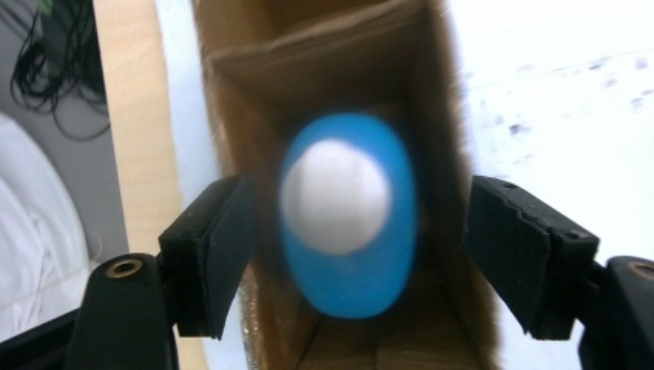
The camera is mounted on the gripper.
What's the range from the camera to the surface at x=77, y=262?
[1] 28.2 centimeters
[2] 103.8 centimeters
[3] 54.1 centimeters
[4] 14.7 centimeters
2
What's the range from the camera to the surface at x=588, y=185?
[1] 26.1 centimeters
[2] 52.6 centimeters
1
What's the range from the camera to the surface at x=150, y=207?
[1] 34.5 centimeters
[2] 51.5 centimeters
1
What's the range from the camera to the surface at x=47, y=213?
[1] 67.9 centimeters
[2] 106.4 centimeters
2
What's the range from the camera to the surface at x=141, y=71?
[1] 10.7 centimeters
[2] 35.0 centimeters
[3] 19.4 centimeters
[4] 63.3 centimeters
2
What's the range from the camera to the surface at x=62, y=142?
[1] 58.2 centimeters
[2] 110.5 centimeters
2
How distant is the surface at x=150, y=207 from the surface at x=62, y=142?
[1] 104.6 centimeters
[2] 212.6 centimeters
[3] 51.4 centimeters
1
The surface at x=96, y=77 is how far from the camera?
[1] 105.7 centimeters
[2] 219.2 centimeters
1
